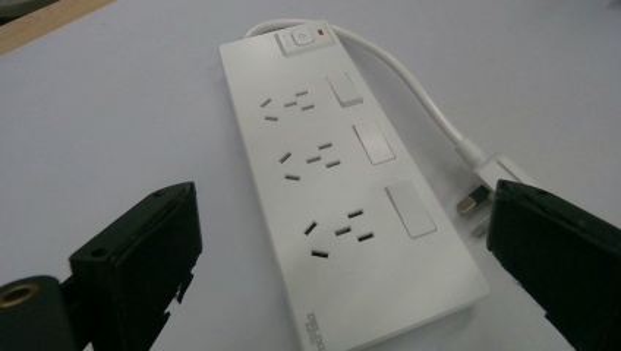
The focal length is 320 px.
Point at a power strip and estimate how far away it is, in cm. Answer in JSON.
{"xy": [380, 271], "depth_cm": 14.4}
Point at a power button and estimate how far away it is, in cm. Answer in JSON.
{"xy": [302, 35], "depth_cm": 22.9}
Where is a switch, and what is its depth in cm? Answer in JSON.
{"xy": [346, 91], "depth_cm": 19.9}
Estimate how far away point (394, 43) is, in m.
0.261
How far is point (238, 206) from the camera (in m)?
0.191
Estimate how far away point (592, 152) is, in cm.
19.8
